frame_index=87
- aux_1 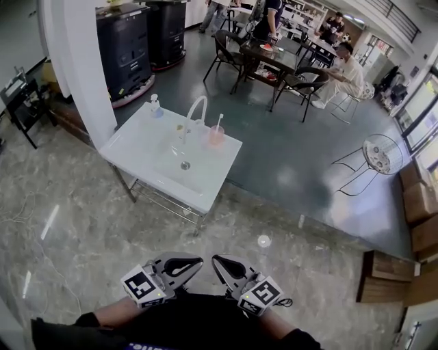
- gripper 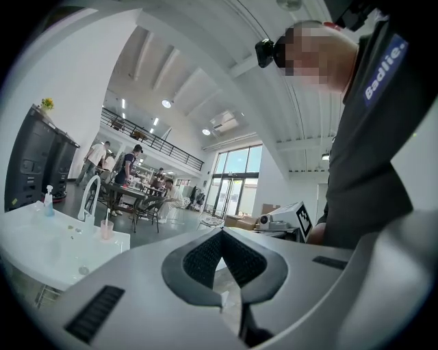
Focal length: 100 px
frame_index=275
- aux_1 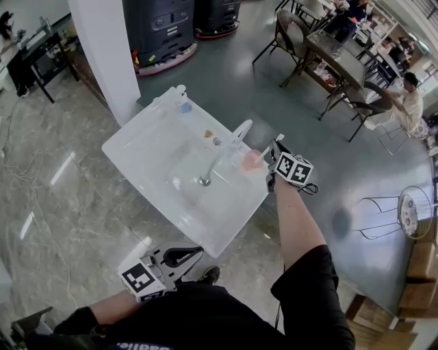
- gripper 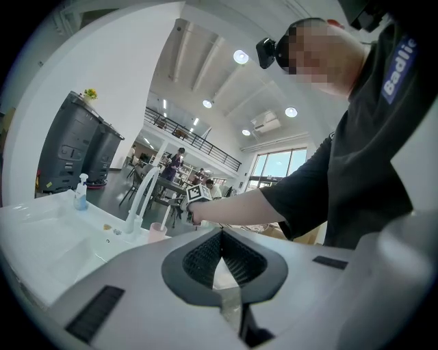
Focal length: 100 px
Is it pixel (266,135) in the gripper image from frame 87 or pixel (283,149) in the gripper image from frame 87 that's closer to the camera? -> Pixel (266,135) in the gripper image from frame 87.
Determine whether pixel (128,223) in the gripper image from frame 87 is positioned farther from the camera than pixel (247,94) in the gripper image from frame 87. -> Yes.
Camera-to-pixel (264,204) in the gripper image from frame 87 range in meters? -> About 3.62 metres.
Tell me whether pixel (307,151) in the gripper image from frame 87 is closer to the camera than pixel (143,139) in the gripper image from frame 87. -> Yes.
